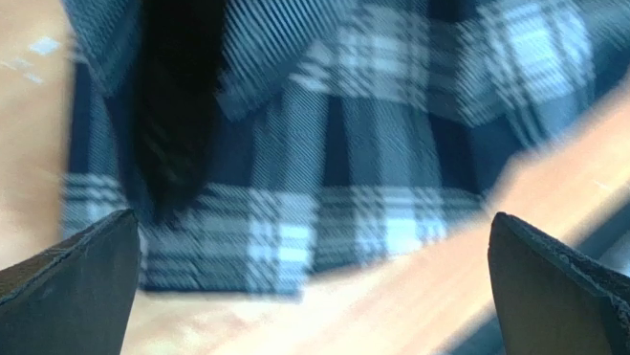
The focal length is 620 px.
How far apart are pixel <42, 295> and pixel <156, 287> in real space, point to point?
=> Close to 6 in.
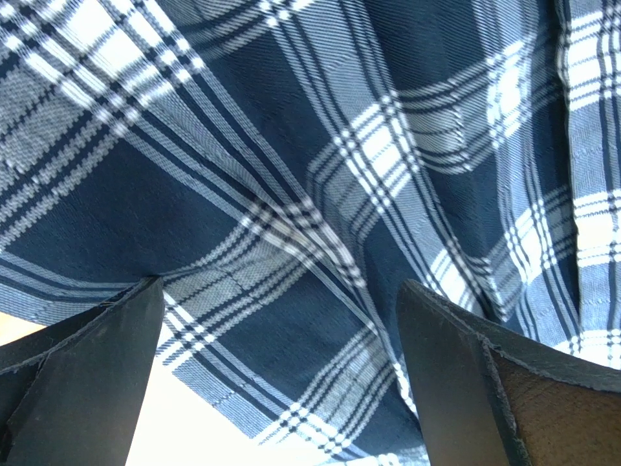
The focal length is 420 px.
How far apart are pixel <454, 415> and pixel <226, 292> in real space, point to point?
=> Close to 4 in.
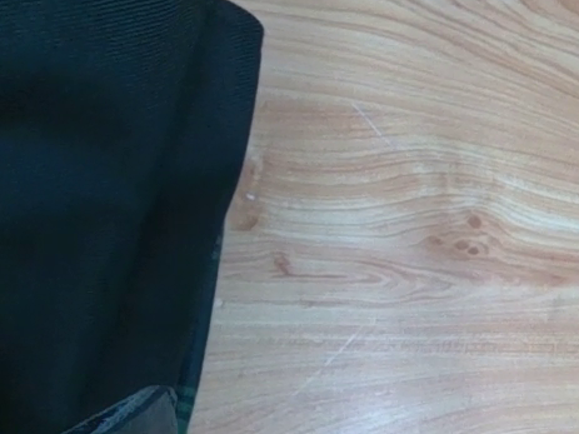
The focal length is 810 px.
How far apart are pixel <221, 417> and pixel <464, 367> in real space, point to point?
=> Close to 4 in.
